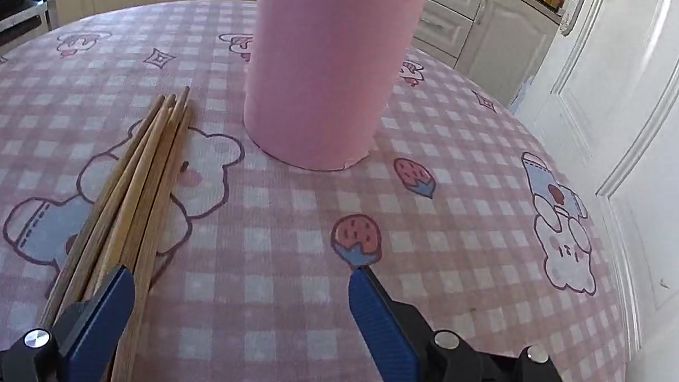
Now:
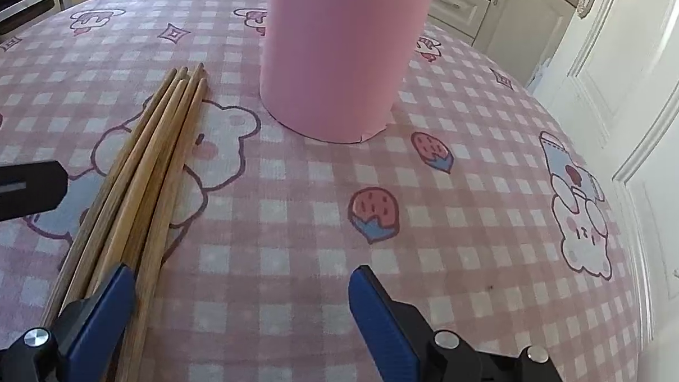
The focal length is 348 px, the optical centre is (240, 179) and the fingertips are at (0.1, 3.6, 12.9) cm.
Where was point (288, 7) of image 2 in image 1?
[273, 34]
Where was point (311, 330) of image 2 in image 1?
[296, 355]
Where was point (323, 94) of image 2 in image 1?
[307, 122]
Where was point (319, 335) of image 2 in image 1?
[304, 360]
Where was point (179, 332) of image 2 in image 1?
[166, 359]
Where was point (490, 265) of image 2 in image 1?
[473, 288]
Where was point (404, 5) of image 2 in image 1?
[388, 33]
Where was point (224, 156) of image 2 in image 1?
[208, 184]
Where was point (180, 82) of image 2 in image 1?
[167, 107]
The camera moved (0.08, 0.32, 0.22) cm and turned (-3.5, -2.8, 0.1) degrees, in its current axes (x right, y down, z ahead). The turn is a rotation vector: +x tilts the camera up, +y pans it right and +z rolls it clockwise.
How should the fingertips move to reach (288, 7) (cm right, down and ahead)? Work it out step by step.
Match in image 1: (273, 34)
Lens distortion: too large to triangulate
Estimated depth ≈ 14.0 cm
Right of the camera ≈ 2.1 cm
Down from the camera ≈ -7.7 cm
From the fingertips = (right, down, depth) - fingertips = (2.1, -7.7, 14.0) - (0.1, 3.6, 12.9) = (2.0, -11.3, 1.1) cm
Between the fingers? no
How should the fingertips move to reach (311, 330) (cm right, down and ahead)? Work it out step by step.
Match in image 1: (296, 355)
Lens distortion: too large to triangulate
Estimated depth ≈ 11.7 cm
Right of the camera ≈ 2.6 cm
Down from the camera ≈ 5.5 cm
From the fingertips = (right, down, depth) - fingertips = (2.6, 5.5, 11.7) - (0.1, 3.6, 12.9) = (2.5, 1.9, -1.2) cm
Between the fingers? maybe
